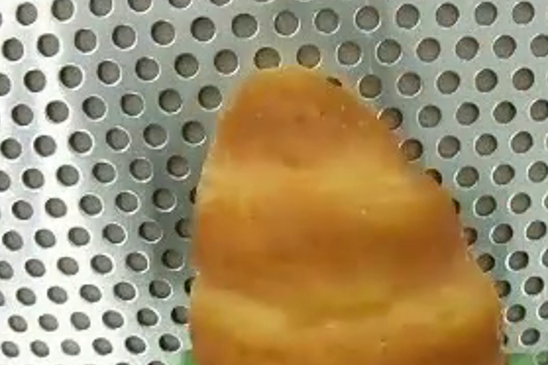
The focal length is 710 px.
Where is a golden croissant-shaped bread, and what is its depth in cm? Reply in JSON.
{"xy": [346, 316], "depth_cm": 10.8}
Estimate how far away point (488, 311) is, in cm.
11.8
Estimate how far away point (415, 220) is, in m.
0.111
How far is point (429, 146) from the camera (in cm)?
14.8
